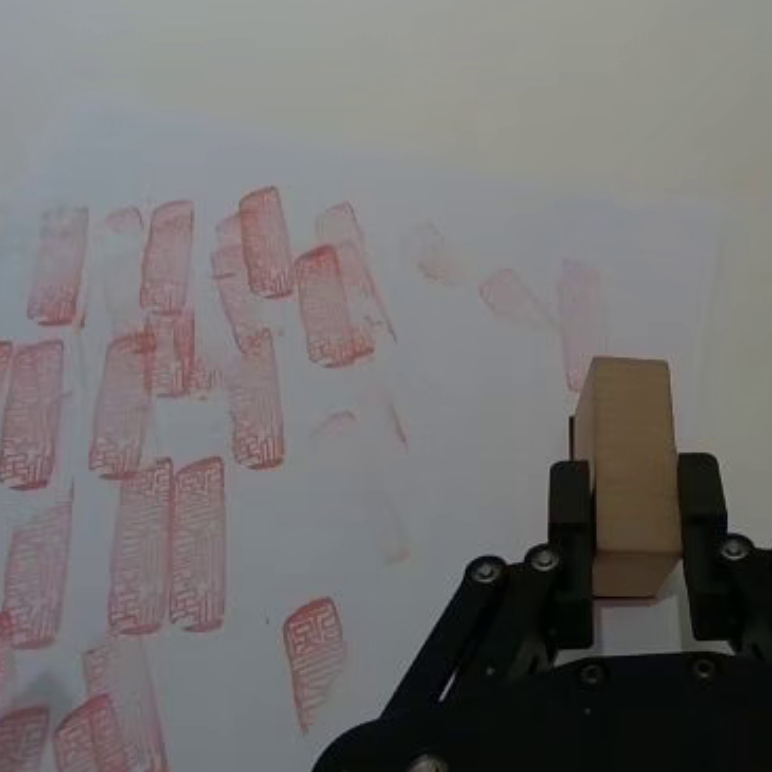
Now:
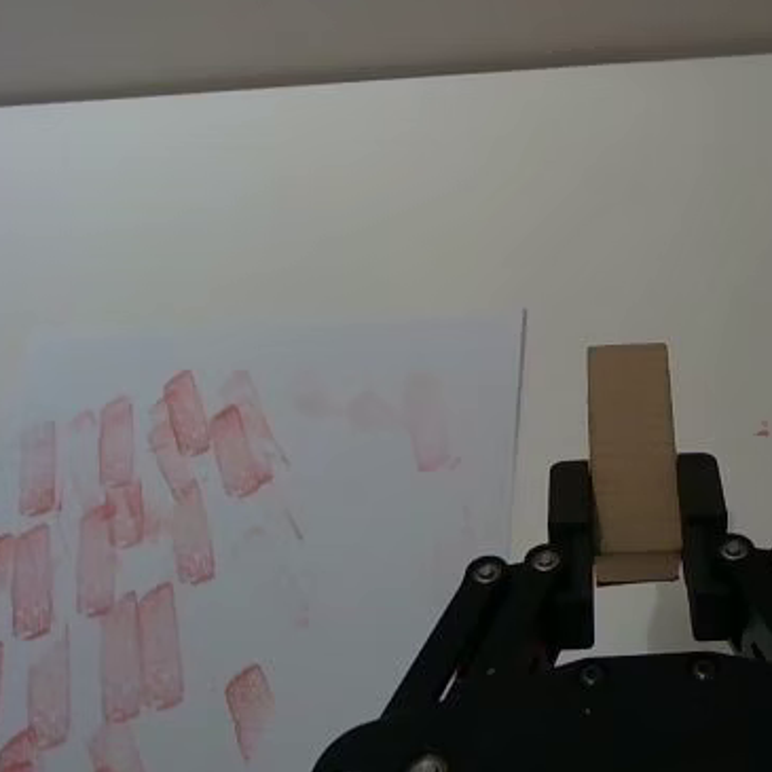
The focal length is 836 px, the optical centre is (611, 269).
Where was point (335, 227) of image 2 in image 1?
[481, 57]
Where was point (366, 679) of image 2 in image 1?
hidden
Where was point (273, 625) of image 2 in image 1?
[356, 546]
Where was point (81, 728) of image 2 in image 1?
[76, 629]
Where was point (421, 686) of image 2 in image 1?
on the gripper
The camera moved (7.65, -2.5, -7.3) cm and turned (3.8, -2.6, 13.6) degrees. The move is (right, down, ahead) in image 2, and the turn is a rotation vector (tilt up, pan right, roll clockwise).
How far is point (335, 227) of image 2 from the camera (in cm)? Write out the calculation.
Match in image 1: (481, 57)
Lens distortion: small
With the camera's turn undone = (481, 57) rotated by (-3.8, 2.6, -13.6) degrees = (482, 147)
Parallax in x = 482 − 335 = 147 px
Pixels from centre = 482 − 611 = -129 px
Depth = (focal length × move right − pixels from centre × move ahead) / parallax = (836 × 7.65 − (-129) × (-7.3)) / 147 = (6395.4 − 941.7) / 147 = 5453.7 / 147 = 37.1 cm
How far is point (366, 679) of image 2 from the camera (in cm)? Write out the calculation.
Match in image 1: hidden, so can't triangulate
Depth by eye ≈ 25.7 cm
